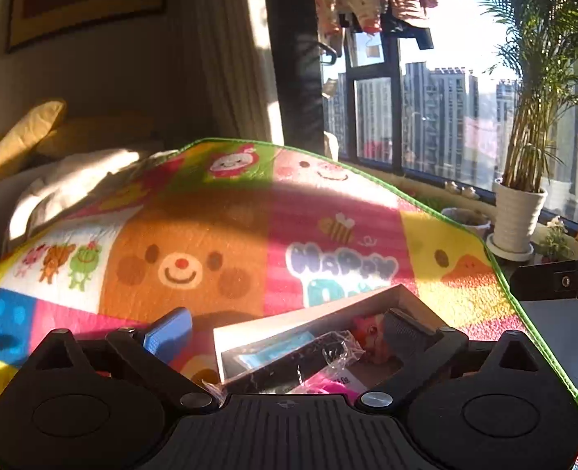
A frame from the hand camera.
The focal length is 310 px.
Which lies at a shorter distance from the camera: the colourful play mat near (x=187, y=229) or the pink toy near (x=369, y=331)?
1. the colourful play mat
2. the pink toy
Answer: 2
From where this photo was taken, how far away is the white open box near (x=244, y=329)?
1. 26.1 cm
2. 73.7 cm
3. 43.8 cm
Answer: 1
Work out how far the point at (x=84, y=302) is from the camera's viewpoint.
1. 15.6 cm
2. 29.8 cm
Answer: 2
Between the tall palm near (x=528, y=133) and the point at (x=346, y=263), which is nearer the lens?
1. the point at (x=346, y=263)
2. the tall palm near (x=528, y=133)
Answer: 1
Compute the depth difference, the point at (x=233, y=7) minus the point at (x=503, y=284).
1. 26.3 cm
2. 13.6 cm
3. 50.7 cm
4. 97.9 cm
Answer: 1
how far away is the point at (x=87, y=154) from the camera in this shot
1. 107.4 cm
2. 65.9 cm
3. 40.4 cm
Answer: 2
